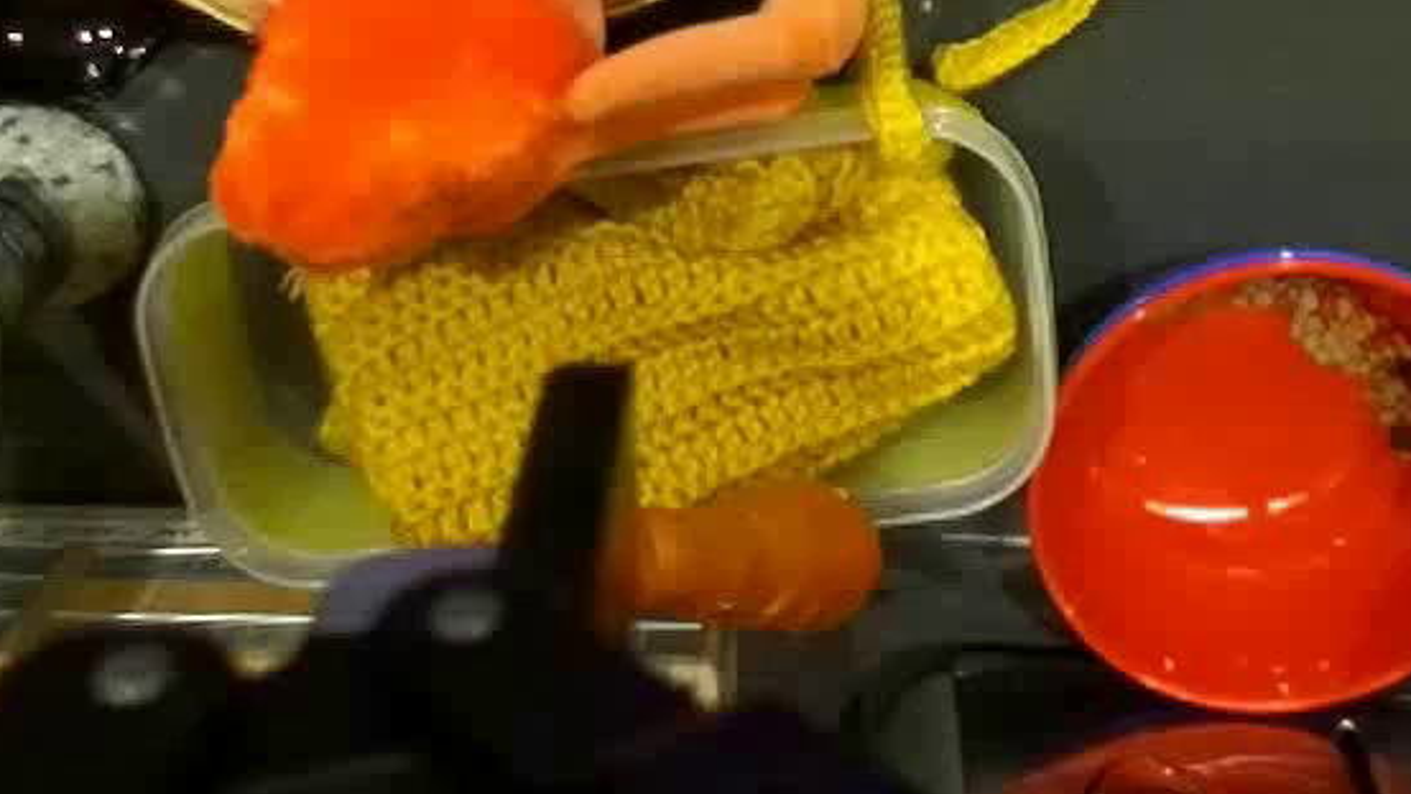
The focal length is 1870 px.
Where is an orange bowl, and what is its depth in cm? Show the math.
Position in the image: (1269, 557)
Edge pixels: (1218, 705), (1360, 257)
Size in pixels = sqrt((1360 - 1218)^2 + (705 - 257)^2) = 470 px
True size: about 13.5 cm
Depth = focal length * true size / size in pixels = 1870 * 13.5 / 470 = 53.7 cm
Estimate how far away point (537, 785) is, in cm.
9.8
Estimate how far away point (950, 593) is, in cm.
57.9
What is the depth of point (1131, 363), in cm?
53.3
